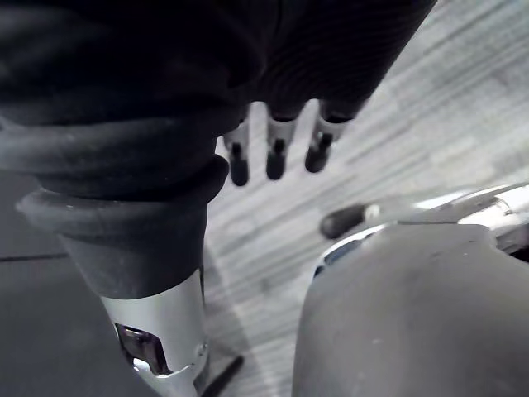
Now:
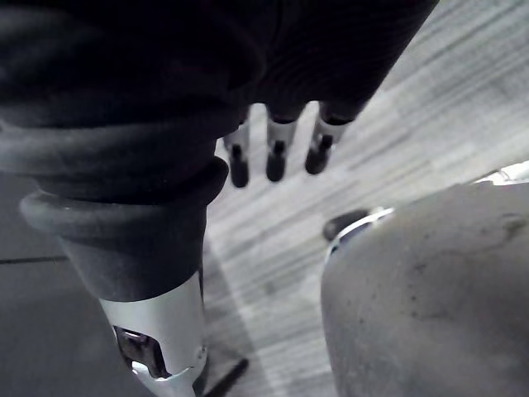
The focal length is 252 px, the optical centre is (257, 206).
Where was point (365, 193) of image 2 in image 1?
[363, 188]
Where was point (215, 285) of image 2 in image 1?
[209, 281]
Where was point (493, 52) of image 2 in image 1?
[494, 43]
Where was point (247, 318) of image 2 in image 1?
[242, 314]
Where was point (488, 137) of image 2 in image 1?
[488, 130]
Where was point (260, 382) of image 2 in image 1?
[255, 379]
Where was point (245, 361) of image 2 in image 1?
[240, 358]
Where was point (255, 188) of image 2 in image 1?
[250, 183]
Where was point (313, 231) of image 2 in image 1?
[310, 226]
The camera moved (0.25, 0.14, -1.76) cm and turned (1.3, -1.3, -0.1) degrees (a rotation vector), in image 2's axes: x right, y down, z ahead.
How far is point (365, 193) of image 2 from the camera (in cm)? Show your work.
Same point in image 1: (363, 188)
Lens distortion: small
With the camera's turn undone = (363, 188) rotated by (-1.3, 1.3, 0.1) degrees = (370, 194)
Shift in x = 370 - 365 = 5 px, too small to triangulate
Depth ~ 54.3 cm
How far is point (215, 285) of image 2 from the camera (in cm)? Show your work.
Same point in image 1: (209, 281)
Lens distortion: small
With the camera's turn undone = (209, 281) rotated by (-1.3, 1.3, 0.1) degrees = (214, 287)
Shift in y = 287 - 285 = 2 px, too small to triangulate
Depth ~ 68.7 cm
